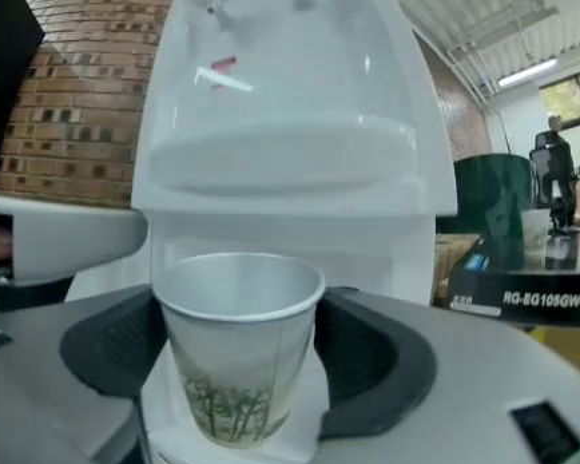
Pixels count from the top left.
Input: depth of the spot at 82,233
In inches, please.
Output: About 2.4 in
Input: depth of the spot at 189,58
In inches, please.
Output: About 6.9 in
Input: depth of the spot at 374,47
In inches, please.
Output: About 5.7 in
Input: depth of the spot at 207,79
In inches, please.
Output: About 7.0 in
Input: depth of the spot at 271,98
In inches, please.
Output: About 6.9 in
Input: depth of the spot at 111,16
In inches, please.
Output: About 11.3 in
